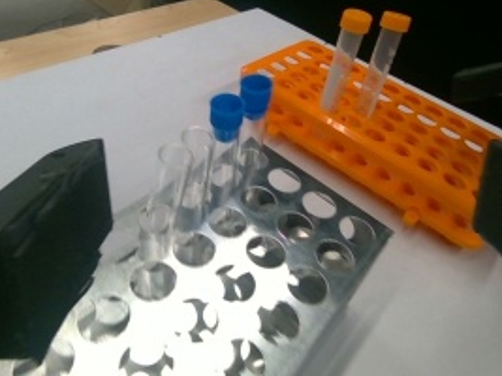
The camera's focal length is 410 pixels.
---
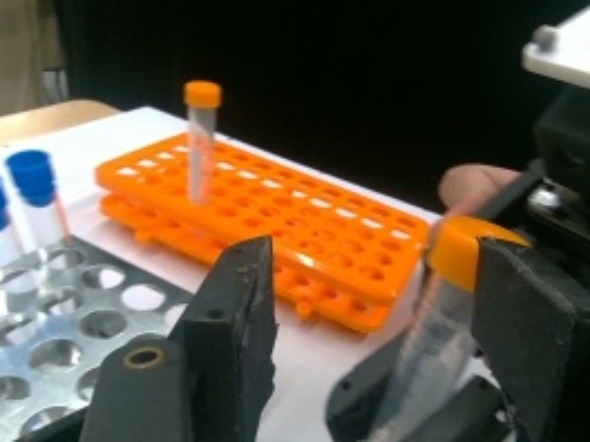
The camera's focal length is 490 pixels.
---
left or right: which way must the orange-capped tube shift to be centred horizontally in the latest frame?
right
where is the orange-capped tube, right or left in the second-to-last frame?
right
